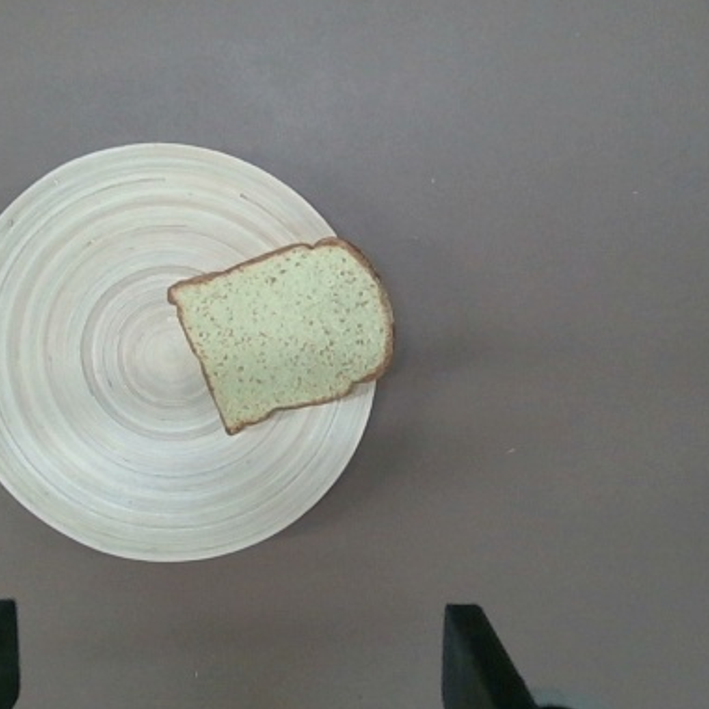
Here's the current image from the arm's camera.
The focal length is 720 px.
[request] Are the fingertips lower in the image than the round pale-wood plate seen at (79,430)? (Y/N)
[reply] Y
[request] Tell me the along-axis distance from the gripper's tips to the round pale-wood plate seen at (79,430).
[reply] approx. 36.7 centimetres
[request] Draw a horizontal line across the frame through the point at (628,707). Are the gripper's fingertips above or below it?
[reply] above
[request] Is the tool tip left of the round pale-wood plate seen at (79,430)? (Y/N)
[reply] N
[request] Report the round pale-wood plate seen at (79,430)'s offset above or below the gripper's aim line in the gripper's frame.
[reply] down by 3.3 centimetres
